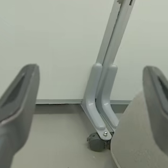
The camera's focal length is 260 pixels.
- I want the one farther from the camera, pixel (x=133, y=142) or pixel (x=6, y=135).
a. pixel (x=6, y=135) b. pixel (x=133, y=142)
- b
- Need depth of pixel (x=10, y=144) from the camera.
a. 7.8 centimeters b. 4.4 centimeters c. 2.4 centimeters d. 1.3 centimeters
- a
- I'd like to know which is nearer the camera: pixel (x=113, y=77) or pixel (x=59, y=165).
a. pixel (x=113, y=77) b. pixel (x=59, y=165)
- b
- How long would a straight line from pixel (x=131, y=79) to pixel (x=133, y=142) be?
a. 13.2 centimeters b. 24.0 centimeters c. 43.6 centimeters
- c
- Q: distance between pixel (x=88, y=80) and pixel (x=59, y=165)?
a. 19.2 centimeters b. 52.1 centimeters c. 31.6 centimeters d. 85.7 centimeters
- c
